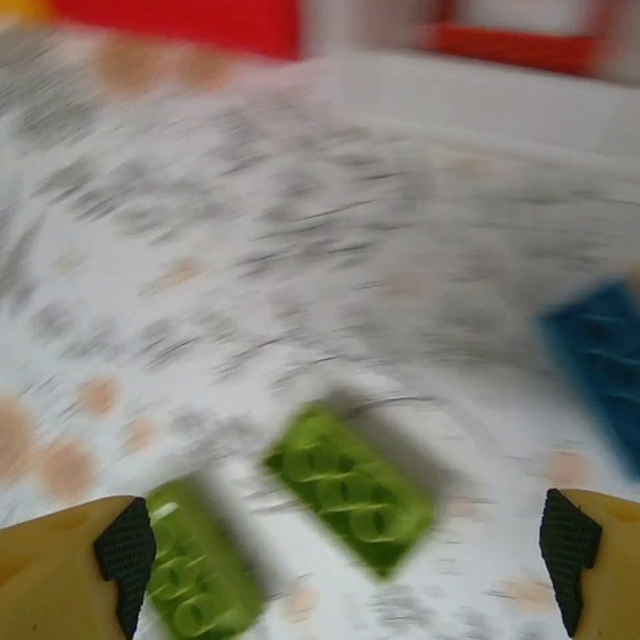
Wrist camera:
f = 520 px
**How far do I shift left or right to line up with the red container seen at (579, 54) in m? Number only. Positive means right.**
0.083

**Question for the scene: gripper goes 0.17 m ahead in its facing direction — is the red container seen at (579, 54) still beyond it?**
No.

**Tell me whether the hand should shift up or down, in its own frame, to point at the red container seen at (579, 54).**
up

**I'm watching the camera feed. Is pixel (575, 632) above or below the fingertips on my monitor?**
Below.

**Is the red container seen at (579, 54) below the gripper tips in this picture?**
No.

